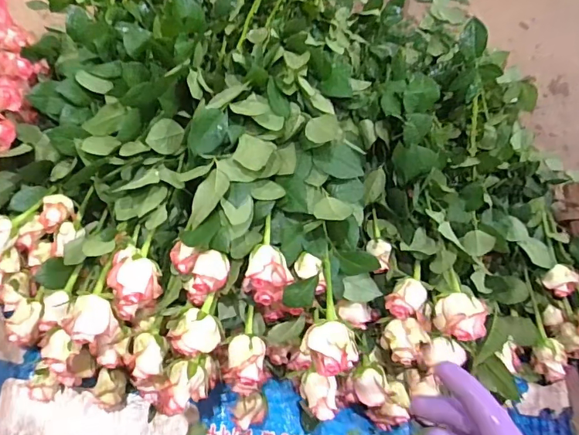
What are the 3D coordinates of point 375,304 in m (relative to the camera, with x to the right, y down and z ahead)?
(0.113, 0.119, 0.629)

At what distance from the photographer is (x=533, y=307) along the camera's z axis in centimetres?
72.1

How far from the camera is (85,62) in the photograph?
63.6 cm

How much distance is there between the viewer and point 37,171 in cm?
55.9

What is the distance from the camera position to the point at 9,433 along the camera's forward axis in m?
0.550

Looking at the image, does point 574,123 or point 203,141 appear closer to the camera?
point 203,141

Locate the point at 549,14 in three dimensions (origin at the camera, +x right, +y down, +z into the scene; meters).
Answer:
(0.601, -0.481, 1.127)

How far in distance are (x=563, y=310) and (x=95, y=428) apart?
71.3cm

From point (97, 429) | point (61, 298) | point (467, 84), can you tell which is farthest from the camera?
point (467, 84)

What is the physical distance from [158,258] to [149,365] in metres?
0.131

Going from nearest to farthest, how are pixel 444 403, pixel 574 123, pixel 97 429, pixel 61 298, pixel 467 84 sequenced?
pixel 444 403
pixel 61 298
pixel 97 429
pixel 467 84
pixel 574 123

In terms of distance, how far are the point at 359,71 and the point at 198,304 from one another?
0.505m

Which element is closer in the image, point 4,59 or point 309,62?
point 4,59

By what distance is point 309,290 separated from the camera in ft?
1.689

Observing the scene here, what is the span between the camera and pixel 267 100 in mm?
595

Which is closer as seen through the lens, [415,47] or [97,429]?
[97,429]

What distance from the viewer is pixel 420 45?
993 millimetres

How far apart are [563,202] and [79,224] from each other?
786 mm

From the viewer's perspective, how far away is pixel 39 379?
0.570m

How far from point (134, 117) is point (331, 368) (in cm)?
40.7

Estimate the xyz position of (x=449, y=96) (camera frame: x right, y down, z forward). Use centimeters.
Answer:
(29.8, -23.3, 89.1)

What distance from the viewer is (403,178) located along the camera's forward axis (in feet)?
2.107

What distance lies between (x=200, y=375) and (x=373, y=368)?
24.0cm
